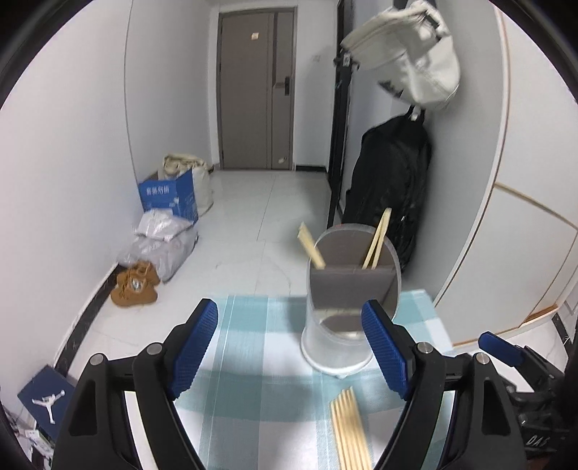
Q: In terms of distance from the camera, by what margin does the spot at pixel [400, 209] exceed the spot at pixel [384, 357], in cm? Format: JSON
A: {"estimate_cm": 35.8}
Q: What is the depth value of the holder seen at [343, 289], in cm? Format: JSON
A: {"estimate_cm": 25.9}
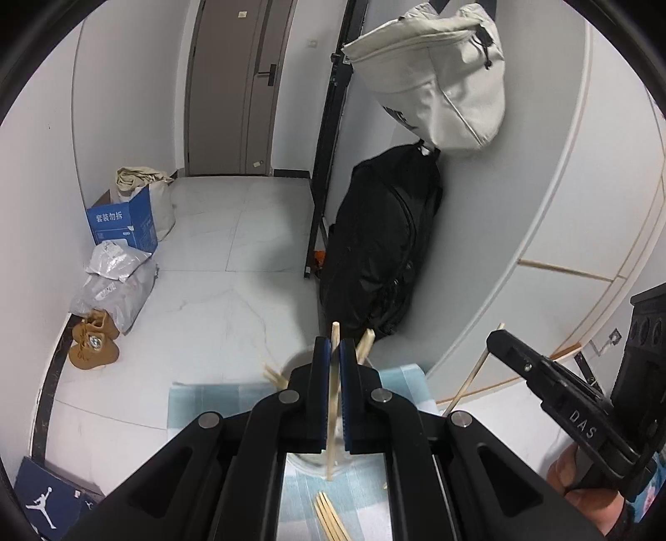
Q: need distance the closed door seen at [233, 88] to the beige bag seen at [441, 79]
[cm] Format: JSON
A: {"estimate_cm": 222.6}
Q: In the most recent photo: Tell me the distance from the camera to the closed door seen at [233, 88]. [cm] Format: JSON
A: {"estimate_cm": 161.6}
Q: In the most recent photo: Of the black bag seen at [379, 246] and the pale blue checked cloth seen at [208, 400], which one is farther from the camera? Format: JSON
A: {"estimate": "black bag"}
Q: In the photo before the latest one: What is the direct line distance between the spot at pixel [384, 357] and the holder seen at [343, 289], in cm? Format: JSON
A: {"estimate_cm": 18.1}
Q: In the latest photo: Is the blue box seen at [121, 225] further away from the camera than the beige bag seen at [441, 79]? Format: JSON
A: {"estimate": true}
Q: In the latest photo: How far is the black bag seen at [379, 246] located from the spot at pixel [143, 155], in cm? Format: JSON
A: {"estimate_cm": 184.4}
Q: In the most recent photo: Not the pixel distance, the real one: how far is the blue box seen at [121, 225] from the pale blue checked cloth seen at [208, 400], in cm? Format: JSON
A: {"estimate_cm": 105.9}
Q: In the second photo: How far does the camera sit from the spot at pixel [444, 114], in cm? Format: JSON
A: {"estimate_cm": 27.1}
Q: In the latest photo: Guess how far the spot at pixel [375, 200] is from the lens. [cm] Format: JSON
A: {"estimate_cm": 44.6}
